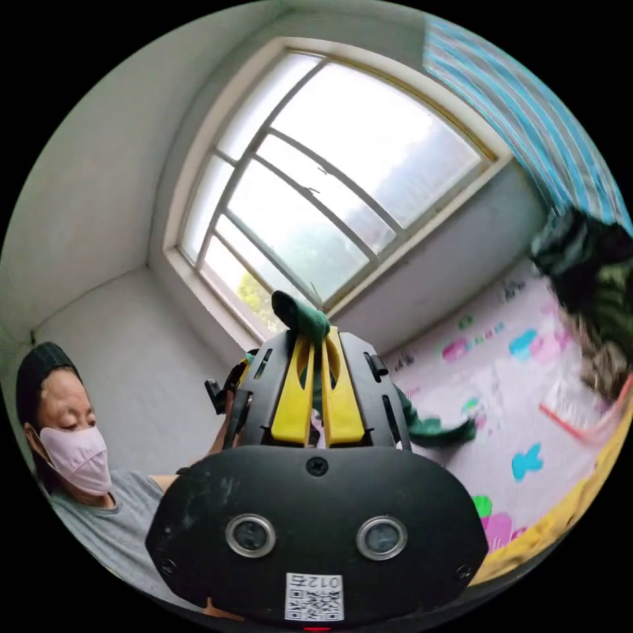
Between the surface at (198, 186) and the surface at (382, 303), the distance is 2.28 m.
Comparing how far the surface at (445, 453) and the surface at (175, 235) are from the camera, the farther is the surface at (175, 235).
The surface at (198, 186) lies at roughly 1.49 m from the camera.
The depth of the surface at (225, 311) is 2.14 m.
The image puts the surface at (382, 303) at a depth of 1.22 m.
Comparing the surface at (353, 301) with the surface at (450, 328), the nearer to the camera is the surface at (450, 328).
